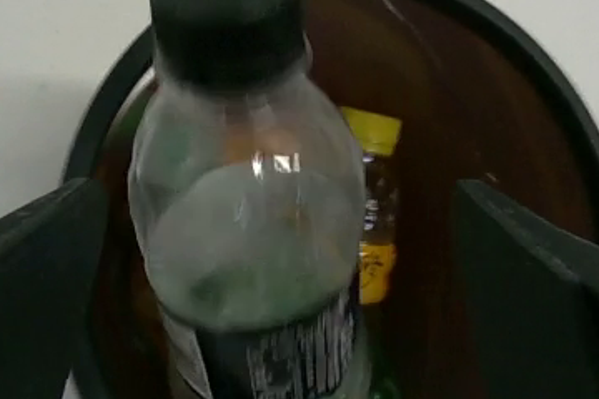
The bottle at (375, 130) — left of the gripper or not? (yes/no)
no

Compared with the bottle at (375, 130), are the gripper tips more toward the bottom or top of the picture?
bottom

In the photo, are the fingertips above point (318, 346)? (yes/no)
yes

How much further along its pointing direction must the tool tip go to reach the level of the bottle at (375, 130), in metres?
0.103 m

